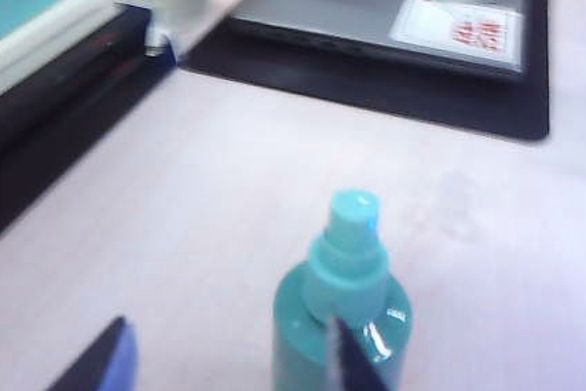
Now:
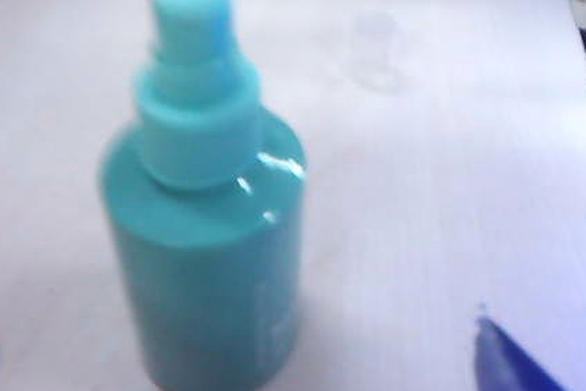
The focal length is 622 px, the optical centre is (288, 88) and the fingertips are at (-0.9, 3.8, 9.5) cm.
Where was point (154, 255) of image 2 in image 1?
[309, 368]
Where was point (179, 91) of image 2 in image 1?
[343, 267]
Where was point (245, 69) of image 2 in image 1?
[382, 253]
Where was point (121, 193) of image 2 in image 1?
[290, 322]
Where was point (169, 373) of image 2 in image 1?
out of view
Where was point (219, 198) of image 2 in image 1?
[354, 334]
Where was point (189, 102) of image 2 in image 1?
[347, 274]
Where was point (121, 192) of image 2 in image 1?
[290, 321]
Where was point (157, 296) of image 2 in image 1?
out of view
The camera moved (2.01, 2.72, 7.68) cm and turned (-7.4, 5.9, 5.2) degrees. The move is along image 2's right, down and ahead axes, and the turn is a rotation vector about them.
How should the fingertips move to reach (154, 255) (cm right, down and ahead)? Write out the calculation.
Match in image 1: (309, 368)
Lens distortion: small
With the camera's turn undone = (309, 368) rotated by (7.4, -5.9, -5.2) degrees = (266, 276)
Parallax in x = 266 - 154 = 112 px
Pixels from centre = 266 - 288 = -22 px
Depth = (focal length * move right - pixels from centre * move ahead) / parallax = (622 * 2.01 - (-22) * 7.68) / 112 = (1250.22 - (-168.96)) / 112 = 1419.18 / 112 = 12.7 cm
Right of the camera = (x - centre x) * depth / focal length = (154 - 288) * 12.7 / 622 = -2.7 cm
Down from the camera = (y - centre y) * depth / focal length = (255 - 88) * 12.7 / 622 = 3.4 cm
From the fingertips = (right, down, depth) - fingertips = (-2.7, 3.4, 12.7) - (-0.9, 3.8, 9.5) = (-1.8, -0.4, 3.2) cm
Between the fingers? no
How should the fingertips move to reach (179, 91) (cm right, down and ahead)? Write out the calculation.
Match in image 1: (343, 267)
Lens distortion: small
With the camera's turn undone = (343, 267) rotated by (7.4, -5.9, -5.2) degrees = (290, 179)
Parallax in x = 290 - 179 = 111 px
Pixels from centre = 290 - 288 = 2 px
Depth = (focal length * move right - pixels from centre * move ahead) / parallax = (622 * 2.01 - 2 * 7.68) / 111 = (1250.22 - 15.36) / 111 = 1234.86 / 111 = 11.1 cm
Right of the camera = (x - centre x) * depth / focal length = (179 - 288) * 11.1 / 622 = -1.9 cm
Down from the camera = (y - centre y) * depth / focal length = (91 - 88) * 11.1 / 622 = 0.1 cm
From the fingertips = (right, down, depth) - fingertips = (-1.9, 0.1, 11.1) - (-0.9, 3.8, 9.5) = (-1.0, -3.7, 1.6) cm
Between the fingers? no
